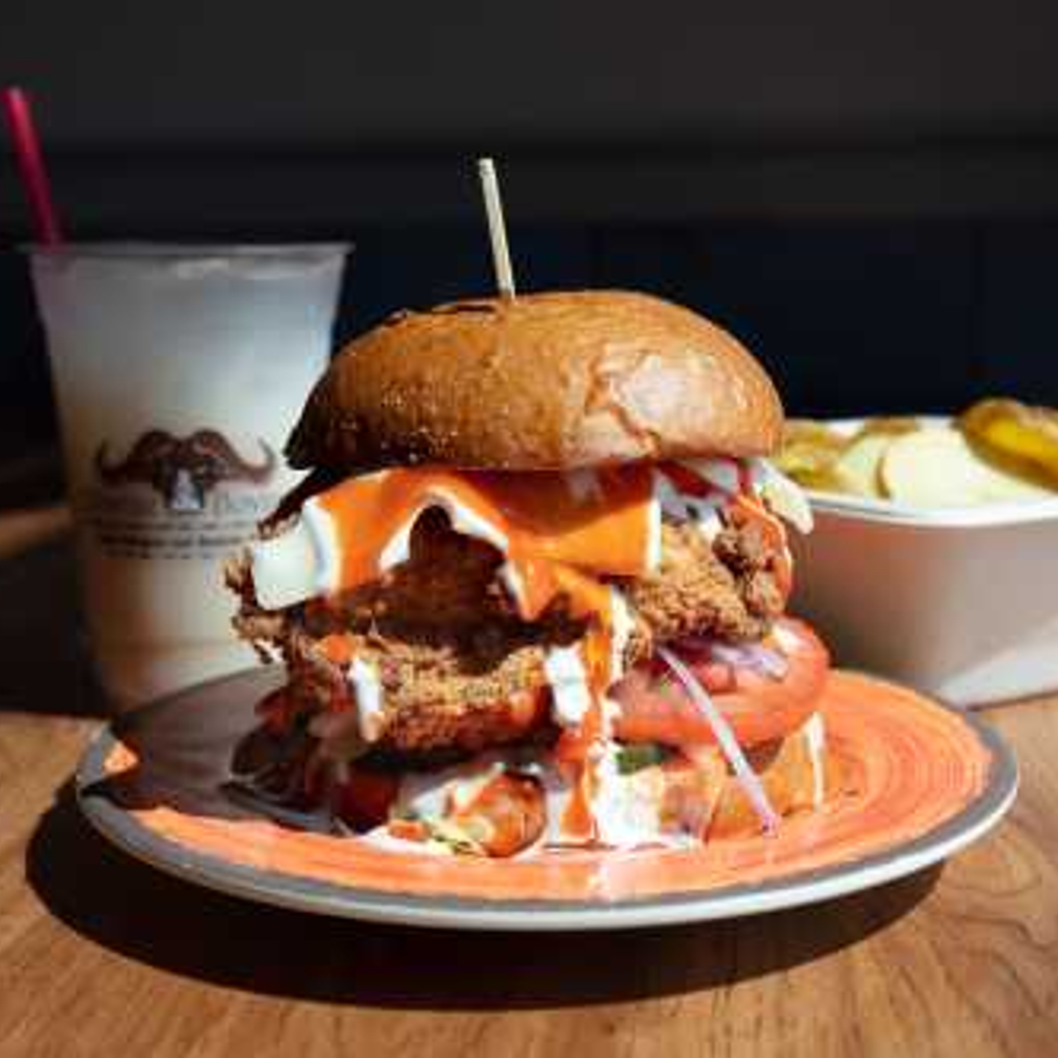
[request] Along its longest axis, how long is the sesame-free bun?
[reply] I'd put the sesame-free bun at 10.7 cm.
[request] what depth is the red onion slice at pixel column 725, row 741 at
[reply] Maybe 65.8 cm.
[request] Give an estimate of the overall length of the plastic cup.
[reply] 12.7 cm end to end.
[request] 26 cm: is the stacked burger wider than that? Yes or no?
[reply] No
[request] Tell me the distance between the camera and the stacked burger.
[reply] Around 64.1 cm.
